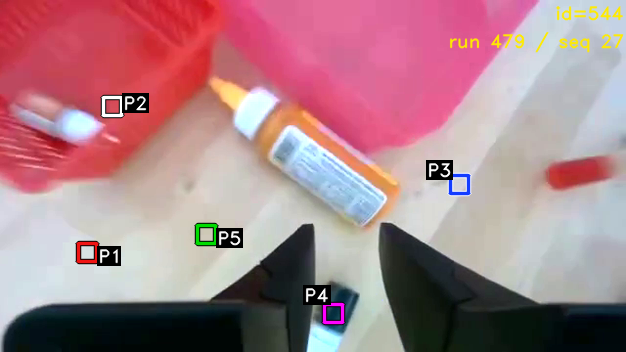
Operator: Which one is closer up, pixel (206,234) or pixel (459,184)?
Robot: Pixel (206,234).
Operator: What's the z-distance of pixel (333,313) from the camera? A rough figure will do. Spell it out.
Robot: Seventeen centimetres.
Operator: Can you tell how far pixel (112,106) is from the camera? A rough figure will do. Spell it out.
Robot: Eighteen centimetres.
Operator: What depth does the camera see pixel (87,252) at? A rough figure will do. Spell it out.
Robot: Seventeen centimetres.
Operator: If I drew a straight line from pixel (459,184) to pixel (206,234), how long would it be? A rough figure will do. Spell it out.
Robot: Sixteen centimetres.
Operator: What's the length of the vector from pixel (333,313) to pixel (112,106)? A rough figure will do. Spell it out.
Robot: Seventeen centimetres.
